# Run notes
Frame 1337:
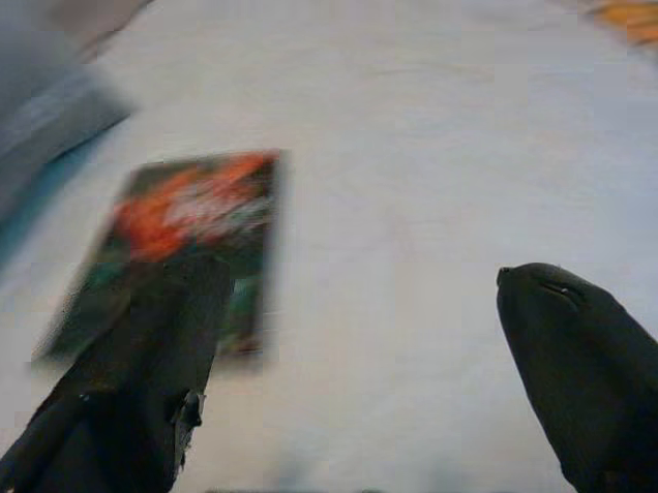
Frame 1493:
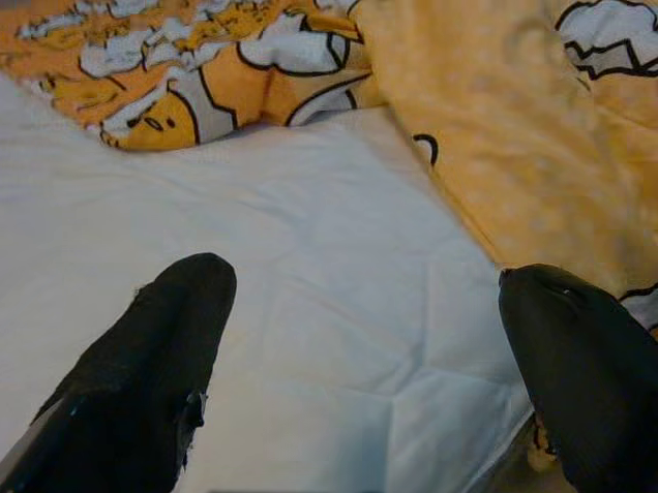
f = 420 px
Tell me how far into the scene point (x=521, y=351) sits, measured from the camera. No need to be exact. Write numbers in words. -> Eighty-nine millimetres
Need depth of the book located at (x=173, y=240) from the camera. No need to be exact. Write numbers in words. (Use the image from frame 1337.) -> Three hundred thirty-eight millimetres
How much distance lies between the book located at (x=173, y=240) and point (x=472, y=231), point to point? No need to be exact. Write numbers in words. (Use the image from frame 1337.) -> Two hundred forty millimetres
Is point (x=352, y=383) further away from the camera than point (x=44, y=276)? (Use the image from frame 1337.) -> No
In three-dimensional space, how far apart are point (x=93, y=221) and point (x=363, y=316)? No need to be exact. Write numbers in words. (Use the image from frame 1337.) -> Two hundred fifty millimetres
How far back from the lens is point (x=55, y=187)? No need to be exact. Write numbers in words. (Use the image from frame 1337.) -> Four hundred three millimetres
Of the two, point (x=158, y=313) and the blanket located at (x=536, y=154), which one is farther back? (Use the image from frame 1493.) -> The blanket located at (x=536, y=154)
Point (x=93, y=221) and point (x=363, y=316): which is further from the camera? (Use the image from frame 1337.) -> Point (x=93, y=221)
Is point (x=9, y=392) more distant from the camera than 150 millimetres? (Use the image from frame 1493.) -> Yes
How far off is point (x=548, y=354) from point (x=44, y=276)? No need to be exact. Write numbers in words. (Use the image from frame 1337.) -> Three hundred fifty-eight millimetres
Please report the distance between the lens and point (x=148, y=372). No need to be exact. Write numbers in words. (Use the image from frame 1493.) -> Sixty-two millimetres
